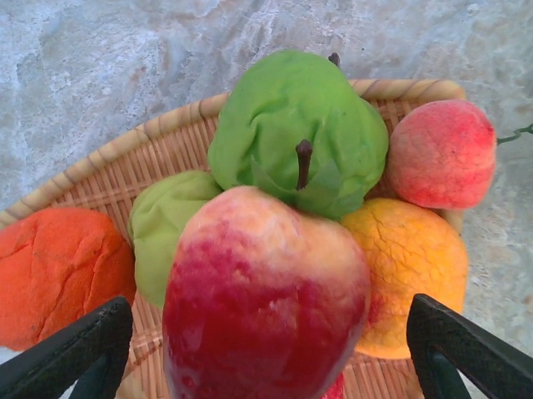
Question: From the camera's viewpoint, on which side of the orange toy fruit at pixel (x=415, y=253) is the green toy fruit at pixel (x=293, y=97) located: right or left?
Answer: left

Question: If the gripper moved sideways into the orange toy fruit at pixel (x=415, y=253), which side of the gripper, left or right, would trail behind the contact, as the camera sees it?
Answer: left

